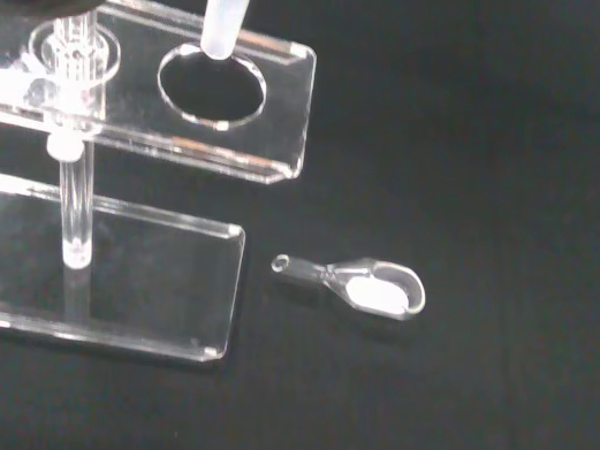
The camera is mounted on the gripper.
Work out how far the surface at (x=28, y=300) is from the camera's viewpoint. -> 42.2 centimeters
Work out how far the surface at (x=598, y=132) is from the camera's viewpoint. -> 63.8 centimeters
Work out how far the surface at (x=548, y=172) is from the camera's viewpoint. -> 59.5 centimeters
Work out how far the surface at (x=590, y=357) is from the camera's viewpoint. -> 50.7 centimeters
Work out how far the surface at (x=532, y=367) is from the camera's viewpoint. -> 48.9 centimeters
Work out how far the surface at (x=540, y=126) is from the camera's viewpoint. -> 62.3 centimeters
